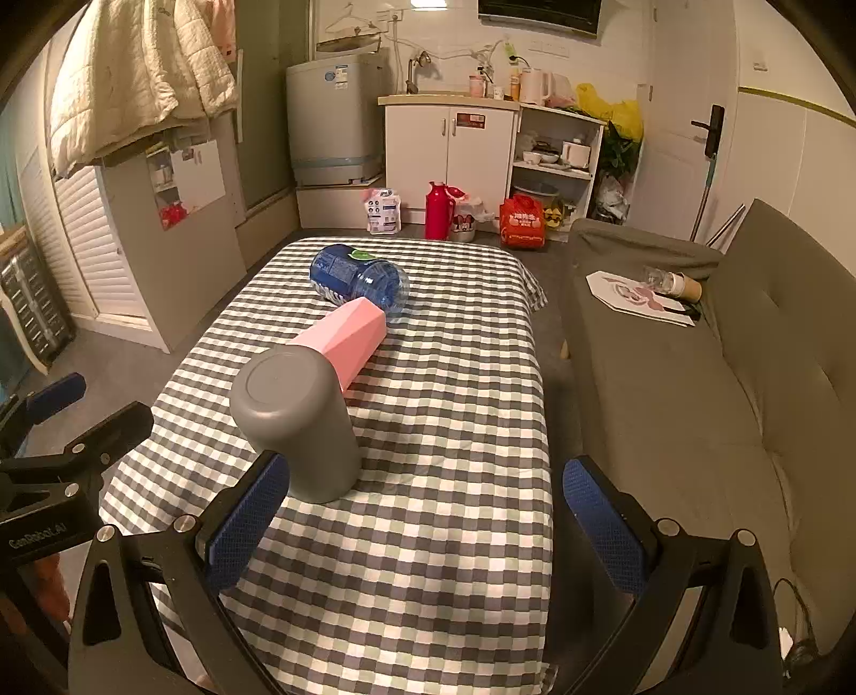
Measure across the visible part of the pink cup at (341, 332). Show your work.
Real size ≈ 5.5 cm
Edges: (324, 317), (369, 358)
Size in the image = √((369 − 324)² + (358 − 317)²) = 61 px
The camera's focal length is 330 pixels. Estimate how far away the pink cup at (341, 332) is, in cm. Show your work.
Distance from the camera = focal length × real size ÷ size in the image = 330 × 5.5 ÷ 61 = 29.8 cm
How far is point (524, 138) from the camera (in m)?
1.553
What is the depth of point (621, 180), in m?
1.600
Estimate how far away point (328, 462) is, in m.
0.188
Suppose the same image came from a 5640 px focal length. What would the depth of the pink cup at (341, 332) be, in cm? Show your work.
Distance from the camera = focal length × real size ÷ size in the image = 5640 × 5.5 ÷ 61 = 508.5 cm
